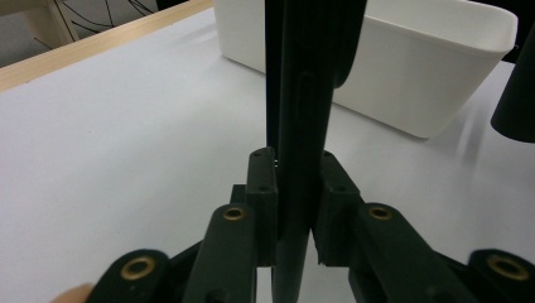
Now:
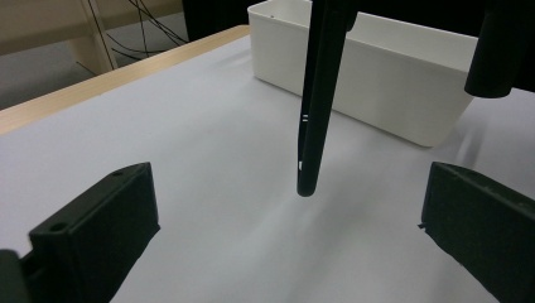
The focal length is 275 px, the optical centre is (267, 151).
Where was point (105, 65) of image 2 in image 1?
[65, 40]
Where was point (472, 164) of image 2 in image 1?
[475, 157]
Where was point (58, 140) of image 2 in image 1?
out of view
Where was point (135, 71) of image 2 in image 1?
[80, 50]
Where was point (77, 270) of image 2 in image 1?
on the gripper
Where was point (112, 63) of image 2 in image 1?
[74, 38]
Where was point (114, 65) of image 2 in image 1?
[77, 41]
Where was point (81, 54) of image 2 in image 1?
[38, 29]
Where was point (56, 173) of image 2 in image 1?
out of view
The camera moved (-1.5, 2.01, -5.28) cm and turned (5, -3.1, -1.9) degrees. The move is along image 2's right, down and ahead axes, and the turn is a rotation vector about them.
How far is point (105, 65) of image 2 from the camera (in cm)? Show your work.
Same point in image 1: (65, 40)
Lens distortion: small
With the camera's turn undone = (65, 40) rotated by (-5, 3.1, 1.9) degrees = (96, 65)
Disparity in x = 96 - 105 = -9 px, too small to triangulate
Depth by eye ≈ 154.4 cm
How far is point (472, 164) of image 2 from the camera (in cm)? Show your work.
Same point in image 1: (475, 157)
Lens distortion: small
With the camera's turn undone = (475, 157) rotated by (-5, 3.1, 1.9) degrees = (500, 189)
Disparity in x = 500 - 472 = 28 px
Pixels from centre = 500 - 267 = 233 px
Depth = (focal length · move right - pixels from centre · move ahead) / disparity = (275 · (-1.5) - 233 · (-5.28)) / 28 = (-412.5 - (-1230.24)) / 28 = 817.74 / 28 = 29.2 cm
